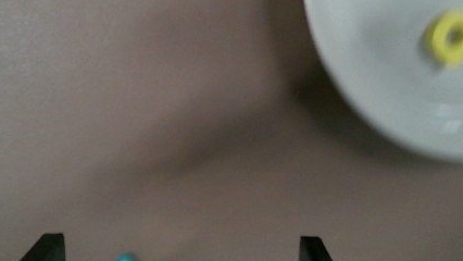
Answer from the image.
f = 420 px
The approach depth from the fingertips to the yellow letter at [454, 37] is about 65mm.
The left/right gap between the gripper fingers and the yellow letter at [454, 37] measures 138mm right.
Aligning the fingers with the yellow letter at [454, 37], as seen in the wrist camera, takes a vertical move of 82mm up.
